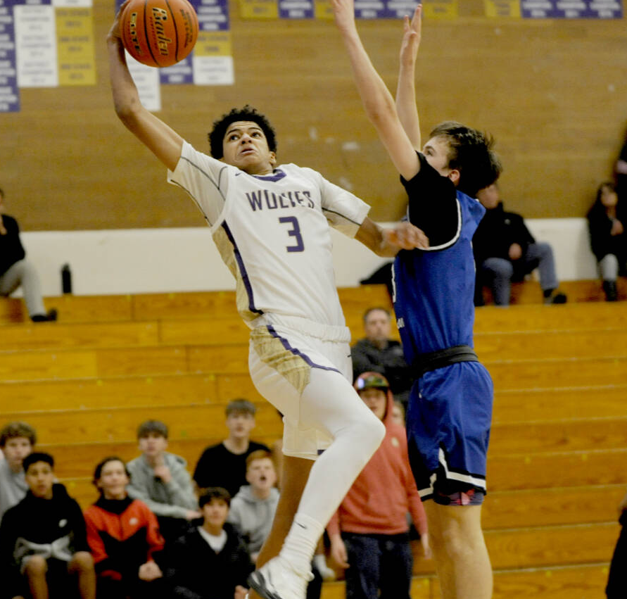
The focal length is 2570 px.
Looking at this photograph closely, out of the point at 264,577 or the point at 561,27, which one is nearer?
the point at 264,577

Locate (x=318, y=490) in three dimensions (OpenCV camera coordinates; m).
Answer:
(0.02, 0.62, 8.38)

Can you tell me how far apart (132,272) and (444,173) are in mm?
16150

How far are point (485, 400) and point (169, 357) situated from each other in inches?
499

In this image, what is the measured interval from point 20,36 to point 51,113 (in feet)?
2.67

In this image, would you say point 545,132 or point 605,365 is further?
point 545,132

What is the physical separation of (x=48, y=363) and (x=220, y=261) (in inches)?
162

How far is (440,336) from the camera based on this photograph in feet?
29.6

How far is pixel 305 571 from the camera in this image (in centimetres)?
826

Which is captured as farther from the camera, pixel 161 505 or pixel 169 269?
pixel 169 269

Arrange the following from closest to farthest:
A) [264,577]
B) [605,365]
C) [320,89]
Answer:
1. [264,577]
2. [605,365]
3. [320,89]

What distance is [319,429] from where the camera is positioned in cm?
895

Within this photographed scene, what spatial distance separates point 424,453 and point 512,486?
10.4 metres

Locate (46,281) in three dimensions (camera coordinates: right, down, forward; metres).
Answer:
(-2.60, -0.18, 24.93)

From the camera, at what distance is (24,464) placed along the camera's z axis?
52.4ft

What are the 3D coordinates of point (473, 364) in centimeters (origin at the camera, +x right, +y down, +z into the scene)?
(56, 23, 900)

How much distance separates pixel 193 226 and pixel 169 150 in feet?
55.1

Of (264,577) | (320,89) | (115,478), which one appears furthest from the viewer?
(320,89)

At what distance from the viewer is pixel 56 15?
25545 mm

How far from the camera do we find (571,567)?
17288mm

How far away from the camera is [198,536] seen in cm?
1552

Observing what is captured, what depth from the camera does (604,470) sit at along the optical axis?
63.9 feet

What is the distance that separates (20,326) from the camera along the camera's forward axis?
22039mm
